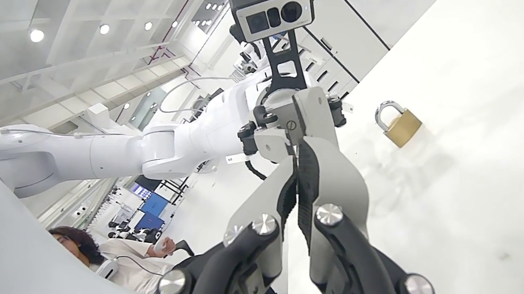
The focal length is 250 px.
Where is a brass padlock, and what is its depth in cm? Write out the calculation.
Pixel: (402, 129)
Edge pixels: (384, 133), (407, 109)
Span in pixels = sqrt((407 - 384)^2 + (133 - 109)^2) = 33 px
Actual span: about 4.2 cm
Distance from the camera = focal length * actual span / span in pixels = 250 * 4.2 / 33 = 31.8 cm
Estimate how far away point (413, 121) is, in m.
0.334
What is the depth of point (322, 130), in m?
0.215
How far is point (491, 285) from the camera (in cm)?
17.3
